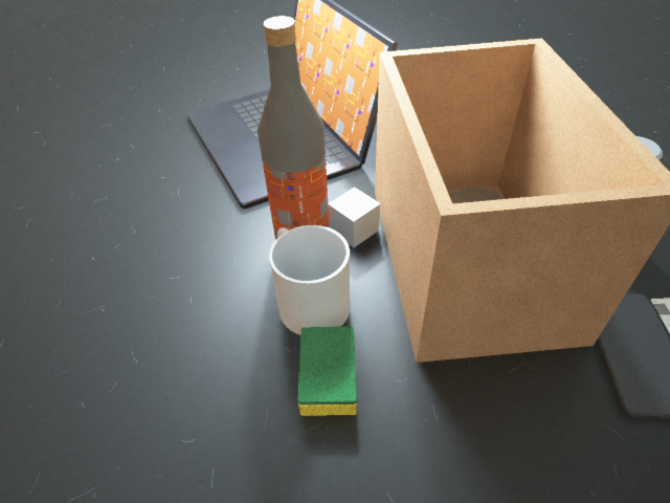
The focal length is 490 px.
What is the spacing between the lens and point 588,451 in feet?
1.563

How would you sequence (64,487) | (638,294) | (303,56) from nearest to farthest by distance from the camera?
(64,487) → (638,294) → (303,56)

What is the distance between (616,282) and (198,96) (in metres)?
0.826

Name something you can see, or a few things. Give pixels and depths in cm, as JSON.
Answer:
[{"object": "mug", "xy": [311, 263], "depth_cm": 60.8}, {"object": "sponge", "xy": [327, 371], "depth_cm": 50.8}, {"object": "laptop", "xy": [331, 86], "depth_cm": 82.9}]

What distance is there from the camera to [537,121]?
24.02 inches

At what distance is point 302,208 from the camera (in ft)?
1.930

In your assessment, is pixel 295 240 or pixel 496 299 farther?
pixel 295 240

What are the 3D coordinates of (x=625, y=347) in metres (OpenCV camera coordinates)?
(0.318, 0.105, 0.545)

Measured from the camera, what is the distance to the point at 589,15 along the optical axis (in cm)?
119.1

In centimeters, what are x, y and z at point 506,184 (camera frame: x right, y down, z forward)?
(25.0, -9.8, 72.3)

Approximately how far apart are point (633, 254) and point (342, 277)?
0.273m

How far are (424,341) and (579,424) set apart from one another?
170 mm

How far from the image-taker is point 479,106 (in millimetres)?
651

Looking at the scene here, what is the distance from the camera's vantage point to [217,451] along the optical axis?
0.483 metres

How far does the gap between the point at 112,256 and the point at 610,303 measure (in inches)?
24.42

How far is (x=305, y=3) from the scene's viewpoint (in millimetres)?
861

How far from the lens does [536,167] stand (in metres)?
0.624
